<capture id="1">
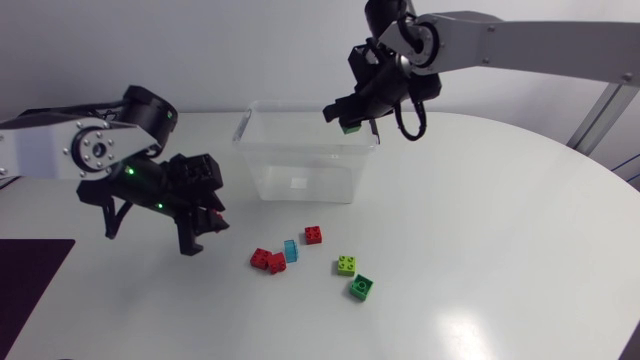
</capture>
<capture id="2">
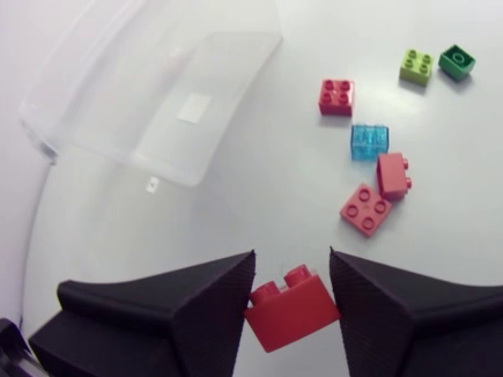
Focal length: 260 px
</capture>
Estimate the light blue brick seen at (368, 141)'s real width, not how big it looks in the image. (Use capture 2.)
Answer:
approximately 0.032 metres
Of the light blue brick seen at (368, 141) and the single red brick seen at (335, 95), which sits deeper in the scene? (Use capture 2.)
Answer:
the single red brick
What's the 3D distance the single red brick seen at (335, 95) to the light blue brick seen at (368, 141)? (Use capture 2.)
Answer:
approximately 0.063 metres
